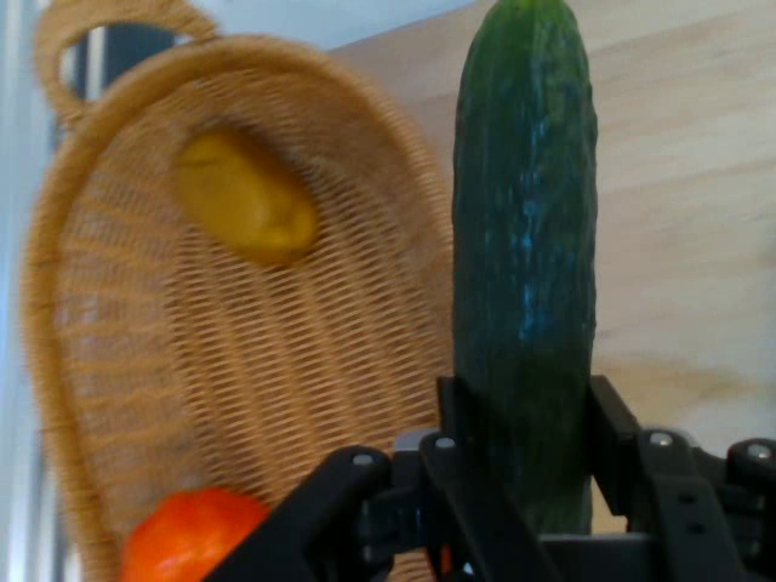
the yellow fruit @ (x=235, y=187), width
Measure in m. 0.056
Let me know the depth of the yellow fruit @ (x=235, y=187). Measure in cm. 39.0
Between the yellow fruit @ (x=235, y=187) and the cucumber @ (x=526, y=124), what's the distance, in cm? 25.9
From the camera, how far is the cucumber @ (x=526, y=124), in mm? 156
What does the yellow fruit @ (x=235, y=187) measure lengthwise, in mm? 87
